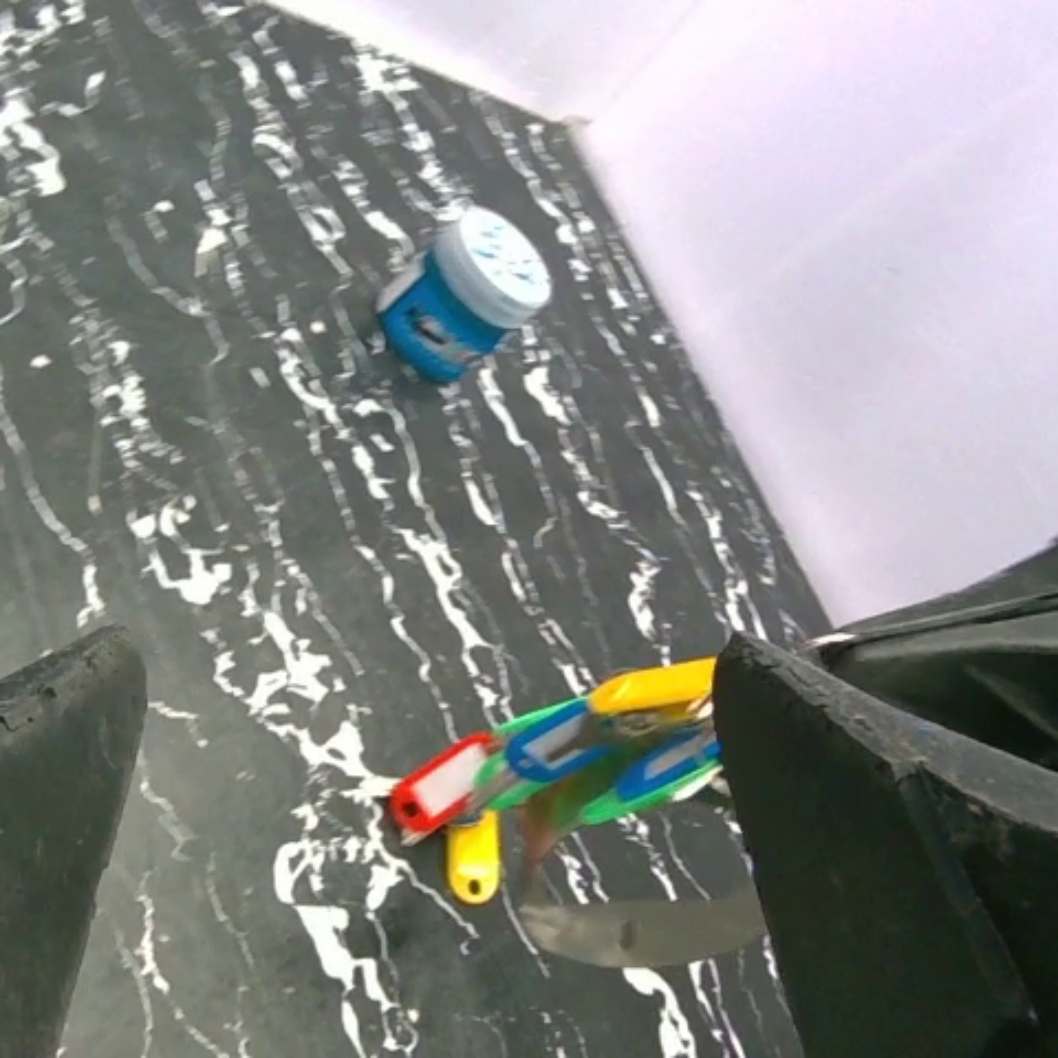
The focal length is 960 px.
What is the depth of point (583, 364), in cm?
65.3
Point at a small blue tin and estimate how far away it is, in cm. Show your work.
Position in the image: (468, 292)
Edge pixels: (402, 358), (523, 236)
Size in the image = √((523 − 402)² + (358 − 236)²) = 172 px
Actual size ≈ 9.1 cm
Distance = focal length × actual size ÷ size in the image = 960 × 9.1 ÷ 172 = 50.8 cm
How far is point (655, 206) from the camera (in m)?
0.83
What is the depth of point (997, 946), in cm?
7.4
